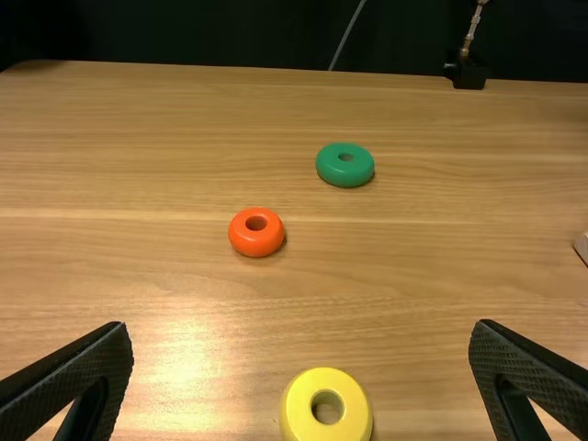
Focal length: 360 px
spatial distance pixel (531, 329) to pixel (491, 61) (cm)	57.1
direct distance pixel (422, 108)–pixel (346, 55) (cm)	17.2
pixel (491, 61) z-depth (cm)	64.2
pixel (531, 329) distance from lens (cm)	24.2
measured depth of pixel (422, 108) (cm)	49.0
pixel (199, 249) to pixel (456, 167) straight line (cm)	27.9
